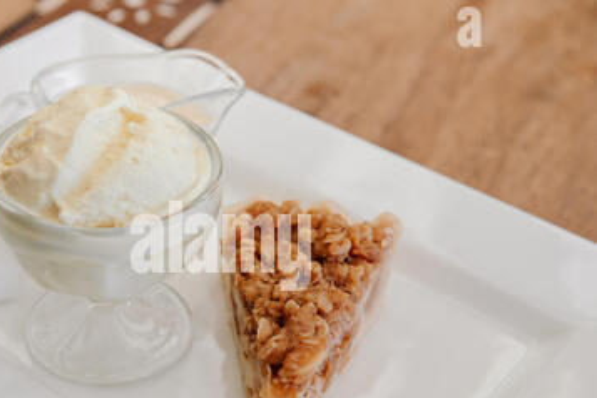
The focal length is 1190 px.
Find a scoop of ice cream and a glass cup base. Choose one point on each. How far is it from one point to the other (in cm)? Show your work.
Scoop of ice cream: at (102, 159), depth ~ 40.0 cm
Glass cup base: at (109, 335), depth ~ 46.7 cm
Gap across the image ~ 6.3 cm
Depth gap = 46.7 - 40.0 = 6.7 cm
Distance = sqrt(gap across the image**2 + depth gap**2) = sqrt(6.3**2 + 6.7**2) = 9.2 cm
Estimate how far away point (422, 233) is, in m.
0.506
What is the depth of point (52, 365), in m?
0.450
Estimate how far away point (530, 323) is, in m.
0.474
